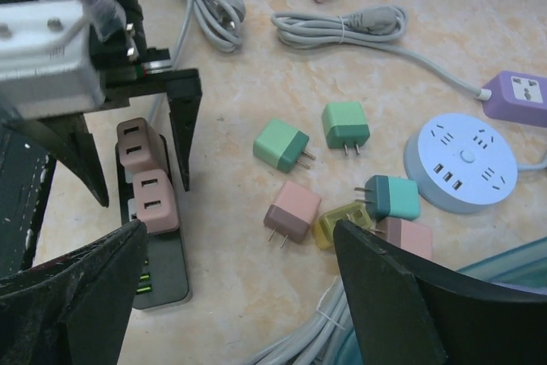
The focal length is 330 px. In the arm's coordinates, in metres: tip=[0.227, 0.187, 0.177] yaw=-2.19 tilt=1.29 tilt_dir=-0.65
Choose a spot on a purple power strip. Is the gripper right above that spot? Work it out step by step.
Purple power strip: at (531, 99)
Spot straight below the gripper: (224, 280)
Error right in the picture ≈ 0.347 m
Error up in the picture ≈ 0.203 m
Picture right, in the arm's axes = (cos(yaw), sin(yaw)) = (cos(-2.19), sin(-2.19)) = (-0.580, -0.814)
Picture up, in the arm's axes = (-sin(yaw), cos(yaw)) = (0.814, -0.580)
Move = error right · picture right + error up · picture up = 0.347 · (-0.580, -0.814) + 0.203 · (0.814, -0.580) = (-0.036, -0.400) m
Target = tip + move = (0.227, 0.187) + (-0.036, -0.400) = (0.191, -0.213) m
Distance to move = √((-0.036)² + (-0.400)²) = 0.402 m
Lined up (within 0.02 m)? 0.402 ≥ 0.02, so no
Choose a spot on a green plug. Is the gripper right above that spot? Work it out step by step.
Green plug: at (346, 125)
Spot straight below the gripper: (224, 280)
Error right in the picture ≈ 0.121 m
Error up in the picture ≈ 0.155 m
Picture right, in the arm's axes = (cos(yaw), sin(yaw)) = (cos(-2.19), sin(-2.19)) = (-0.580, -0.814)
Picture up, in the arm's axes = (-sin(yaw), cos(yaw)) = (0.814, -0.580)
Move = error right · picture right + error up · picture up = 0.121 · (-0.580, -0.814) + 0.155 · (0.814, -0.580) = (0.056, -0.188) m
Target = tip + move = (0.227, 0.187) + (0.056, -0.188) = (0.283, -0.001) m
Distance to move = √(0.056² + (-0.188)²) = 0.196 m
Lined up (within 0.02 m)? 0.196 ≥ 0.02, so no
